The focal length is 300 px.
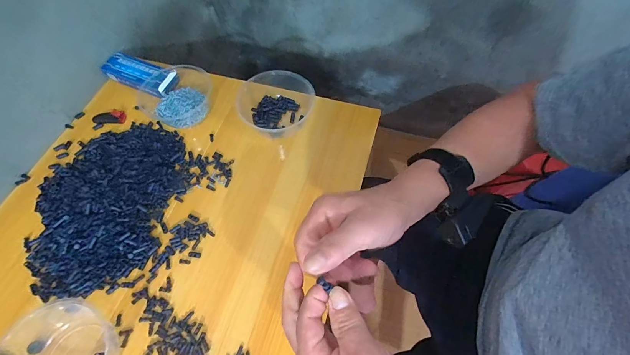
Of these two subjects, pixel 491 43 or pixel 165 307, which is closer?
pixel 165 307

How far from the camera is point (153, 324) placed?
419 mm

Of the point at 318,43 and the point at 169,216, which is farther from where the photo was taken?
the point at 318,43

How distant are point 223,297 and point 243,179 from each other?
0.639 ft

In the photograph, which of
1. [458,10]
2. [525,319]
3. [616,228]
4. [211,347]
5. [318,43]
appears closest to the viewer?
[616,228]

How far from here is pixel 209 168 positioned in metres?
0.536

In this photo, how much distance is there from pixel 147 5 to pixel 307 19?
407mm

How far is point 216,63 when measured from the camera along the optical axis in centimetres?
93.6

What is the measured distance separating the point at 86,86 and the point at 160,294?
477 mm

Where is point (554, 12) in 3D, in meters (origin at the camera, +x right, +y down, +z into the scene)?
(0.581, -0.400, 0.719)

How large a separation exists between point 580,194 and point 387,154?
0.701 metres

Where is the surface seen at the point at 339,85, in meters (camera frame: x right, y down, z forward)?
(0.087, -0.322, 1.046)

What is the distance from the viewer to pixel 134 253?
0.459 m

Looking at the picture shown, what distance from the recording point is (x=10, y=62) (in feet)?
1.594

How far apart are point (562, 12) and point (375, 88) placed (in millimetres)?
504

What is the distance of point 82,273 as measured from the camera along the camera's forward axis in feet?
1.453

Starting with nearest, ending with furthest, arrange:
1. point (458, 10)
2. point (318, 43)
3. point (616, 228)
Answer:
point (616, 228) → point (458, 10) → point (318, 43)

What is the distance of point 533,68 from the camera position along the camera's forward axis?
82.4cm

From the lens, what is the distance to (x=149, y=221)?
0.485 metres

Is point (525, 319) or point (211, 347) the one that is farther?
point (211, 347)

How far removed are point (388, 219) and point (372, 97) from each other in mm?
883

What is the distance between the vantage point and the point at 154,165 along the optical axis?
51.9 centimetres

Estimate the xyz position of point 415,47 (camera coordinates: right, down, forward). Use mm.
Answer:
(287, -372, 850)
